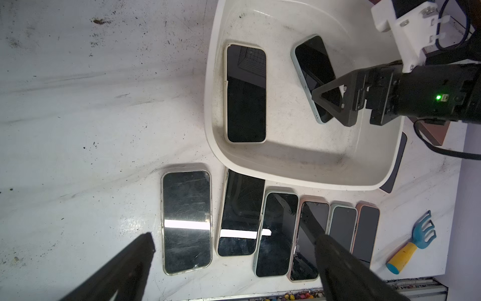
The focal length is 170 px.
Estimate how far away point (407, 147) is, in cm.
44.5
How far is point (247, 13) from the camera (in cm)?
28.3
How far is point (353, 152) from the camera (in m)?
0.363
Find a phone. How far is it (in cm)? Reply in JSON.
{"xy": [244, 58], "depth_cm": 28.1}
